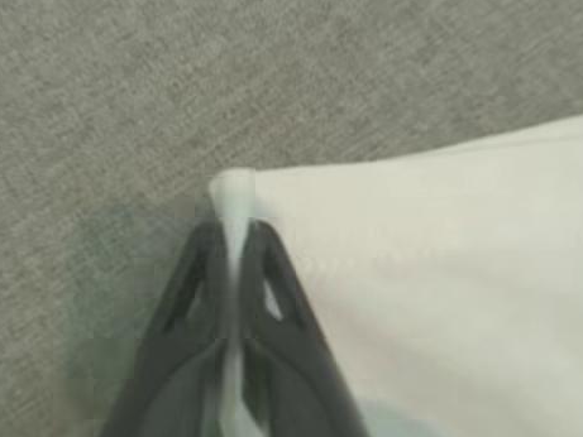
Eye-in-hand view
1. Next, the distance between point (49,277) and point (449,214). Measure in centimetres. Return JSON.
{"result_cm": 7.1}
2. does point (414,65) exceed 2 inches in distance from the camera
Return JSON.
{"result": true}
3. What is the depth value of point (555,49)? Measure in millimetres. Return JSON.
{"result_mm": 123}
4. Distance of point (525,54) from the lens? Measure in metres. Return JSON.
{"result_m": 0.122}
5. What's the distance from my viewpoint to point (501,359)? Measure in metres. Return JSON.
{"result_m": 0.110}
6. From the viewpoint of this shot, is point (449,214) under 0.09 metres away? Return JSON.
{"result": false}
